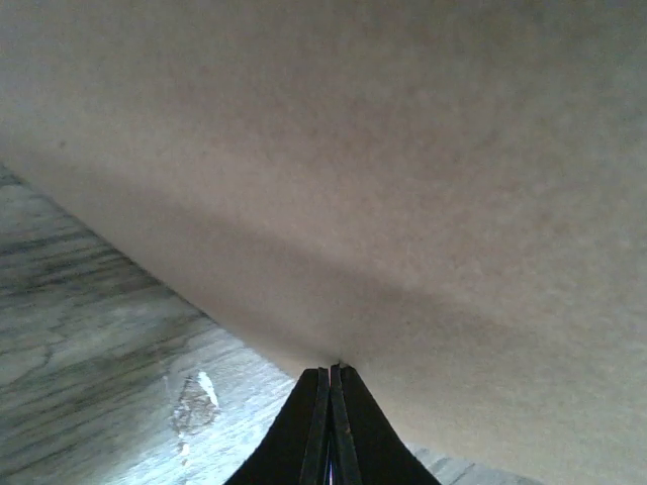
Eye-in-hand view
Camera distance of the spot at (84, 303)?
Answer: 10.2 centimetres
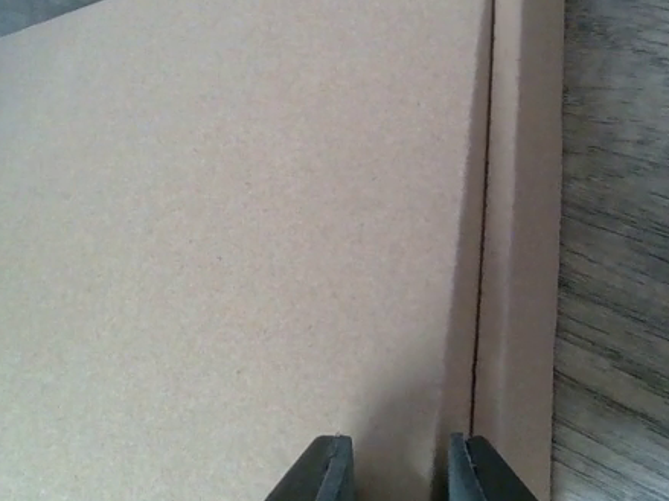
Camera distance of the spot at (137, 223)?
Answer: 14.2 centimetres
